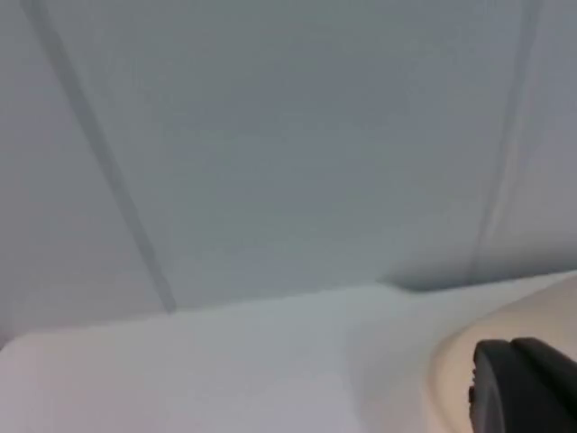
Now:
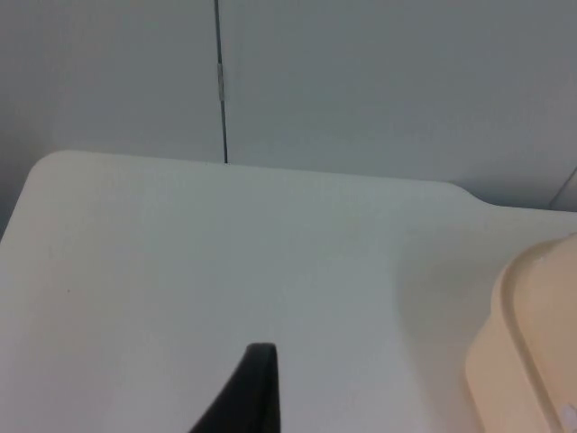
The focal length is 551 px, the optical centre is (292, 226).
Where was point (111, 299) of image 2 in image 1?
out of view
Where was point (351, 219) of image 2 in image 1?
[280, 349]
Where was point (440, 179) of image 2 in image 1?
[352, 288]
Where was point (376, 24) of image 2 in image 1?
[248, 188]
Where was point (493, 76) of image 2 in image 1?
[360, 201]
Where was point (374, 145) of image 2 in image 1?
[283, 276]
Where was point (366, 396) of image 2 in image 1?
out of view
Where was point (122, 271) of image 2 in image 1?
out of view
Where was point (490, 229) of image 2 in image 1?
[405, 324]
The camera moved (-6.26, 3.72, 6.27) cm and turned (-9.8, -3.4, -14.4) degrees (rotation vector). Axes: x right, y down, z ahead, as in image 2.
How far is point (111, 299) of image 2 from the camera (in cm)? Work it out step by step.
Same point in image 1: out of view, so can't triangulate
Estimated depth ≈ 53.3 cm
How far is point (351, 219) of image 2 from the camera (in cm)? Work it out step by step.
Same point in image 1: (280, 349)
Lens distortion: small
Without the rotation = (280, 349) rotated by (9.8, 3.4, 14.4) degrees = (294, 251)
Disparity in x = 294 − 351 = -57 px
Pixels from centre = 294 − 292 = 2 px
Depth = (focal length × move right − pixels from centre × move ahead) ÷ disparity = (551 × (-6.26) − 2 × 6.27) ÷ (-57) = (-3449.26 − 12.54) ÷ (-57) = -3461.8 ÷ (-57) = 60.7 cm
